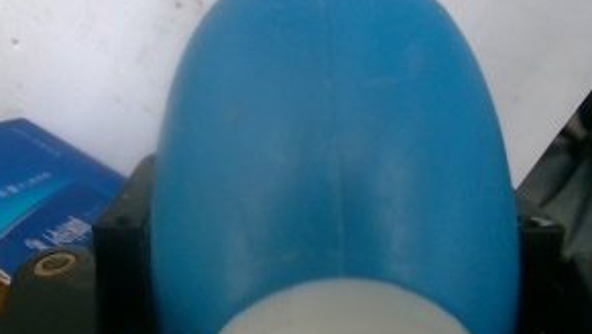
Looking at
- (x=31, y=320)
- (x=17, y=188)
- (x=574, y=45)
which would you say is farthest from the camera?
(x=574, y=45)

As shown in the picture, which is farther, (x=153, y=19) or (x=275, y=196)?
(x=153, y=19)

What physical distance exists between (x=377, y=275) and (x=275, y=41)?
0.132 feet

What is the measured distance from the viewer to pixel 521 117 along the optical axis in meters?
0.331

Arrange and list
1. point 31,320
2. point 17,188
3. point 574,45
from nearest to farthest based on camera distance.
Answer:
point 31,320 → point 17,188 → point 574,45

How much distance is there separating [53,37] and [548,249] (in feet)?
1.250

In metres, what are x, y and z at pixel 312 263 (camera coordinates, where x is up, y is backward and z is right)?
(-0.014, -0.065, 0.002)

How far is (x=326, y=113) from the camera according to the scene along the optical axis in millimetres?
69

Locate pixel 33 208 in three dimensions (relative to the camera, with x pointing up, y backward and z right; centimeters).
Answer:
(-2.7, -27.5, -17.0)

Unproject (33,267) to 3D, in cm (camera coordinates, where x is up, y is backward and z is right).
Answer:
(-1.6, -6.7, -4.1)

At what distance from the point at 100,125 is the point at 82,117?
0.058 feet

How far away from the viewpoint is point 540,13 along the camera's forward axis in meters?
0.311

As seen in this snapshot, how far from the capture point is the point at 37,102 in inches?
14.32

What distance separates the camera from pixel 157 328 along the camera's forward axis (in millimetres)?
76

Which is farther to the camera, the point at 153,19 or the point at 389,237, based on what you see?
the point at 153,19

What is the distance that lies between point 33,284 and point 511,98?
0.336m

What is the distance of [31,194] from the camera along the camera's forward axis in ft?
0.935

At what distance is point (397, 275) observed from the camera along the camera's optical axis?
0.214 ft

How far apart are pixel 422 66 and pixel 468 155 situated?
1.6cm

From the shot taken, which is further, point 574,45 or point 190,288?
point 574,45

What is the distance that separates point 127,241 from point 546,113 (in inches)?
13.13

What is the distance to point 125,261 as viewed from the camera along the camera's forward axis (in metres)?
0.074

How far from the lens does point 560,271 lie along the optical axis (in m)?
0.078
